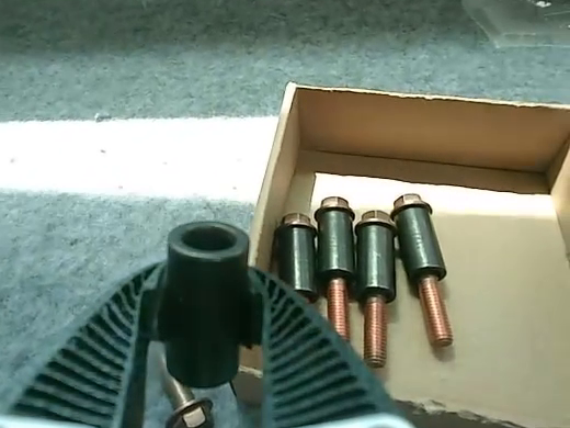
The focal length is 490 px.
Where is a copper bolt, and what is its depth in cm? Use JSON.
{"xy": [434, 312], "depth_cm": 22.1}
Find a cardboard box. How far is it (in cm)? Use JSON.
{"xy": [488, 161], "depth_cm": 27.9}
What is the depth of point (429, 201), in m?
0.27
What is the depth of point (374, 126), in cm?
27.7
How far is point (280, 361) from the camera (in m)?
0.09
